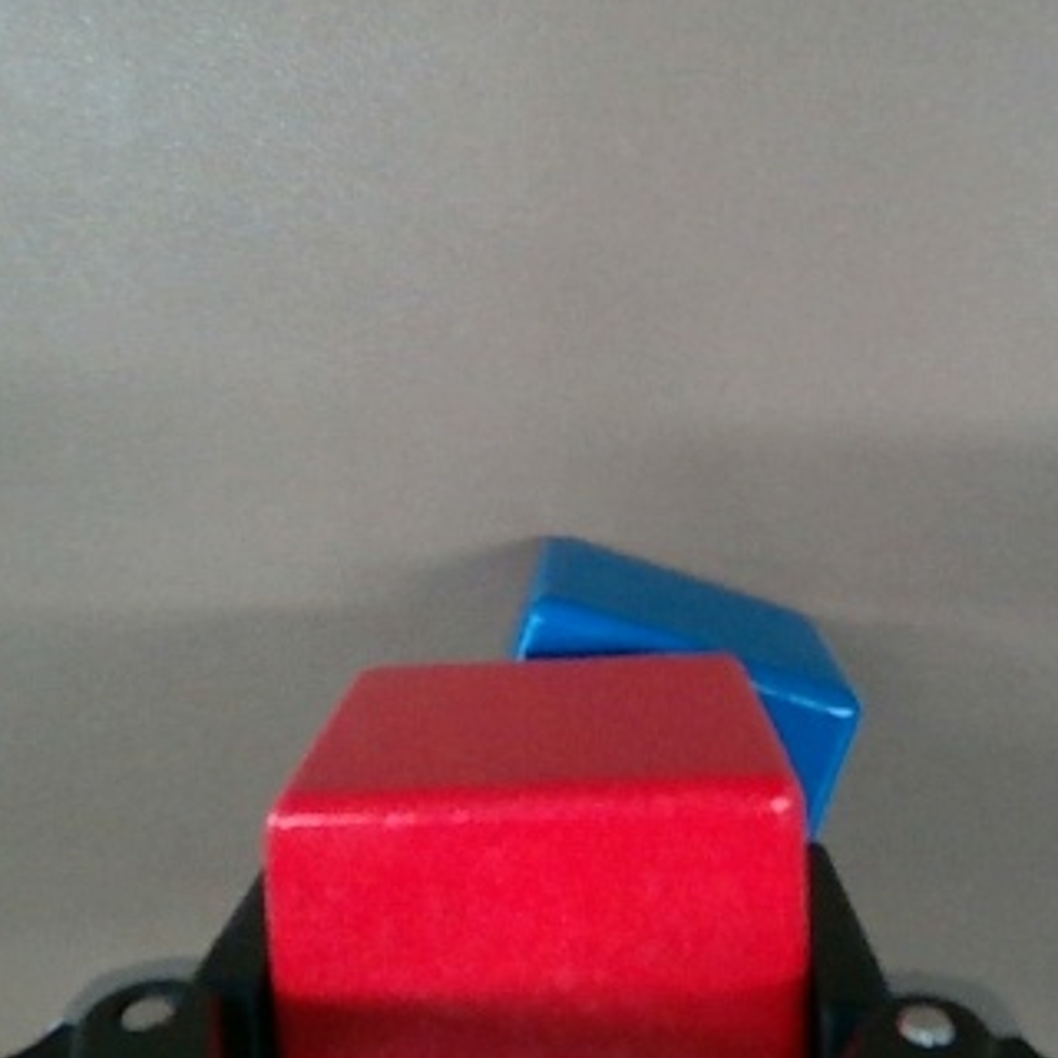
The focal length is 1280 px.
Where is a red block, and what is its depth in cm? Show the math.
Location: (537, 864)
Opposite edges: (272, 958), (807, 938)
Apparent size = sqrt((807 - 272)^2 + (958 - 938)^2) = 535 px
Actual size ≈ 5.2 cm
Depth = focal length * actual size / apparent size = 1280 * 5.2 / 535 = 12.4 cm
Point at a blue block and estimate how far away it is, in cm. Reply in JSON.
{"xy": [596, 603], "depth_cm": 19.1}
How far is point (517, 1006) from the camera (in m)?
0.123
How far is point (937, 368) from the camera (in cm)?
22.4
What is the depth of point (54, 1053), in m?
0.112
